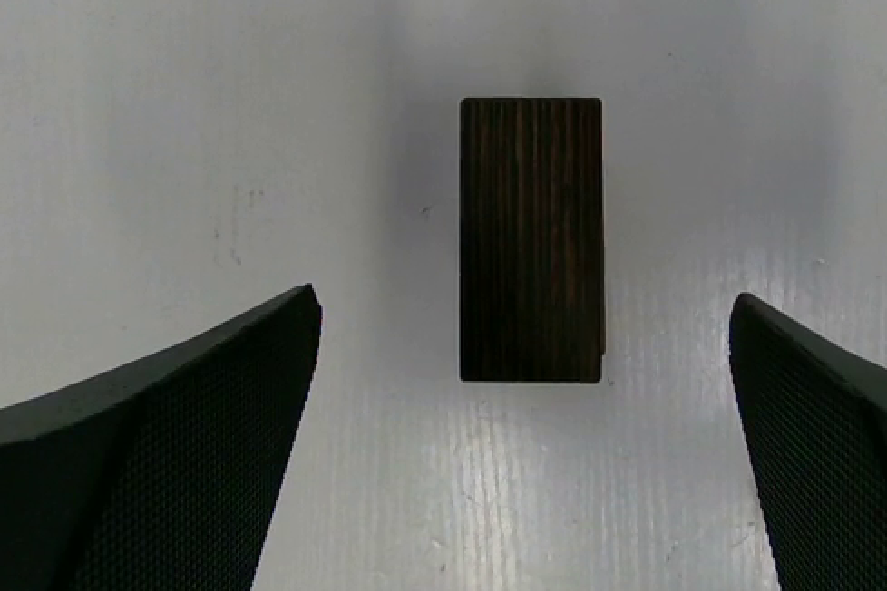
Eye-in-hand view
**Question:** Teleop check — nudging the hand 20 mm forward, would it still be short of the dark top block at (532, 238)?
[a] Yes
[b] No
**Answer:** b

